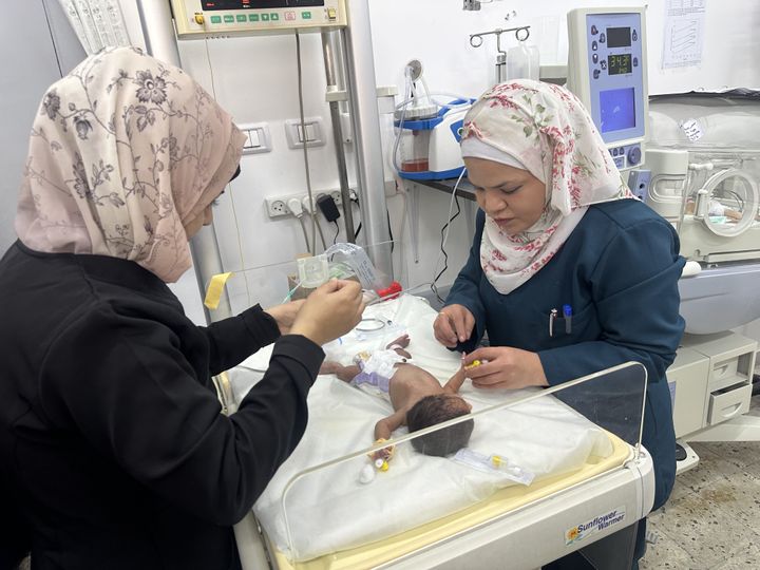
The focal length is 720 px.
Q1. Test: the woman in floral hijab at (561, 258) width greater than 110 cm?
A1. nope

Q2. Please report the distance between the lens and the teal medical scrub top at (602, 307). (in cm)
A2. 156 cm

Q3. How much distance separates the camera from the woman in floral hijab at (561, 258) in cm?
A3. 163 cm

Q4. Kindly provide the distance between the woman in floral hijab at (561, 258) and the teal medical scrub top at (602, 307). (in cm)
A4. 15 cm

